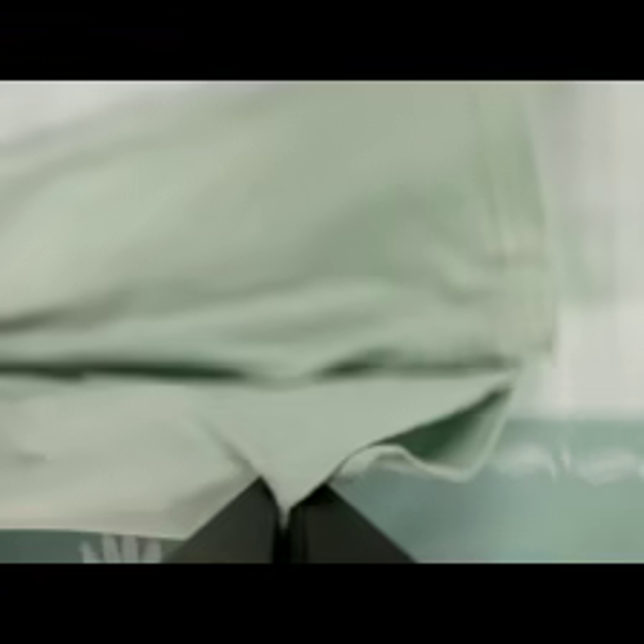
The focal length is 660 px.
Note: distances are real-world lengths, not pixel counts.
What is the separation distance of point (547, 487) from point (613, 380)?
5.1 cm

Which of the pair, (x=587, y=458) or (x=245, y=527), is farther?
(x=587, y=458)

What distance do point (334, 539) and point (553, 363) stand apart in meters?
0.170

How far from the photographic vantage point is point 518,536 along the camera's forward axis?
0.283 m

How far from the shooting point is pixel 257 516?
156 millimetres

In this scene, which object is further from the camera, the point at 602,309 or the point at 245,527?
the point at 602,309

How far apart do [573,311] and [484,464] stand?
0.074m

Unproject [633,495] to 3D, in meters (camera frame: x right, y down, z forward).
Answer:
(0.142, 0.055, 0.265)

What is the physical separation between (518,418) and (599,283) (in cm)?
6.4

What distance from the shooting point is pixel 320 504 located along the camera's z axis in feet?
0.536

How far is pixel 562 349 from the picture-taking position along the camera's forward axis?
273 mm

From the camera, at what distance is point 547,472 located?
0.277 metres

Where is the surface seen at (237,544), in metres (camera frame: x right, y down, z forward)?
(-0.009, 0.039, 0.138)

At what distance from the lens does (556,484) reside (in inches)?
10.87

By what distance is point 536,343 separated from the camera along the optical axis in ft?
0.898

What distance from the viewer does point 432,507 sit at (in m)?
0.297

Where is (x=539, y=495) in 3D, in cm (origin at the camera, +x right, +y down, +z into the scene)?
(11.0, 5.8, 27.9)

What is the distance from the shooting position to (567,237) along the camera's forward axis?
0.875 ft

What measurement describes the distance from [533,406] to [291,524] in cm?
14.3
